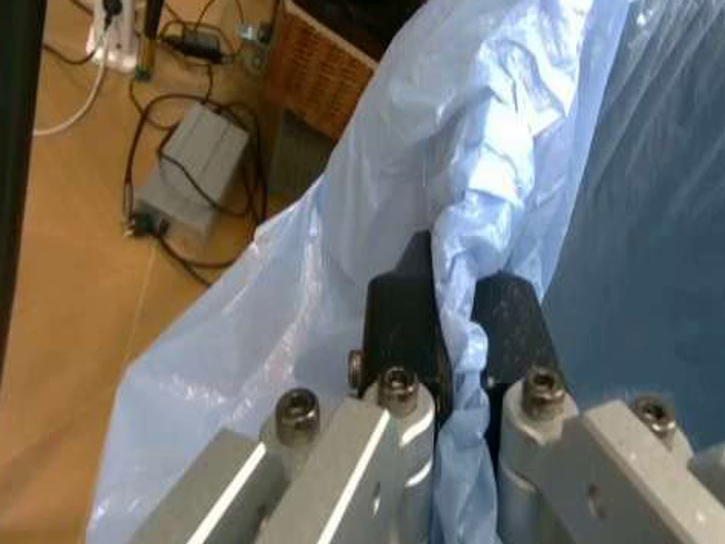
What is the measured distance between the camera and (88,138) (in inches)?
39.68

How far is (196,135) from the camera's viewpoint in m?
1.054

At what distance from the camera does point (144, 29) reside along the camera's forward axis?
105.1cm

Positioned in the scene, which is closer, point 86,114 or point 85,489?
point 85,489

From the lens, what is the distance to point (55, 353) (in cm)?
80.3

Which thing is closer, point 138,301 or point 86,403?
point 86,403

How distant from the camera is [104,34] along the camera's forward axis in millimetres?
1069

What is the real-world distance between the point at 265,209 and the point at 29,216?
16.30 inches

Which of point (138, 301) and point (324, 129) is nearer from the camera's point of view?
point (138, 301)

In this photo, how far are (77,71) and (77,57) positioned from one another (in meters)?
0.033

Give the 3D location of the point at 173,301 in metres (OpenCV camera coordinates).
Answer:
(-0.336, 0.039, 0.918)

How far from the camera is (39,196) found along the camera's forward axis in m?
0.910

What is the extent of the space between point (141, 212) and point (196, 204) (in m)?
0.097

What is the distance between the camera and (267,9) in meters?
1.425

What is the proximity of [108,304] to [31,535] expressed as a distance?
28.6cm

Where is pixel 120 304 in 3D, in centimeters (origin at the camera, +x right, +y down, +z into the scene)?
(-41.1, 4.1, 87.7)

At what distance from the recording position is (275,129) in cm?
120.9
